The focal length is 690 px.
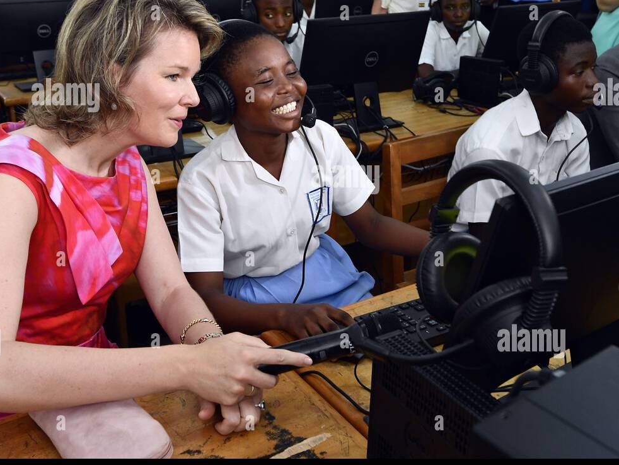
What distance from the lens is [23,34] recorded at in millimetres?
2663

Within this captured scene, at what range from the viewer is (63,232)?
1.10 m

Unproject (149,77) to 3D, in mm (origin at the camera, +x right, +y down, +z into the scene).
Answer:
(-264, -255, 1153)

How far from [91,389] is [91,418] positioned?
0.12 feet

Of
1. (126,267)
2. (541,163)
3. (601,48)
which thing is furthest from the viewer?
(601,48)

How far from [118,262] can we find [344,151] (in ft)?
2.38

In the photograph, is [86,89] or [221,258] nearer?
[86,89]

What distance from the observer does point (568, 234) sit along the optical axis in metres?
0.74

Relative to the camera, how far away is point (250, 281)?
1.60 meters

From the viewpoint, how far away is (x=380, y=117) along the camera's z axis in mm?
2393

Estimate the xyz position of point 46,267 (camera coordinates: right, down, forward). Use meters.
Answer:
(-0.41, 0.05, 1.11)

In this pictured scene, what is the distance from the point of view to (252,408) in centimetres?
96

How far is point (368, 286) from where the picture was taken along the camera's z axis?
5.49ft

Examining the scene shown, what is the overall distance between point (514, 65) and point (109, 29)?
2.19 meters

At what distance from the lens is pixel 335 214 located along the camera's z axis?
222 centimetres

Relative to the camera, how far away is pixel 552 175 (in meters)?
1.90

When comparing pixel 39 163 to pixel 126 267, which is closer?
pixel 39 163

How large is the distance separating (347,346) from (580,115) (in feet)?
4.31

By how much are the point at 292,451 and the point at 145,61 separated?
2.16 feet

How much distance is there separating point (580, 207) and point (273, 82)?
94cm

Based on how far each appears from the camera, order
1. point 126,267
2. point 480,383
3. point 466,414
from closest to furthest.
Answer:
1. point 466,414
2. point 480,383
3. point 126,267

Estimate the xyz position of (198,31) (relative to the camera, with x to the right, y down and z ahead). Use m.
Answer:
(-0.20, -0.36, 1.24)

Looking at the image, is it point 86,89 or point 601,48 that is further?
point 601,48
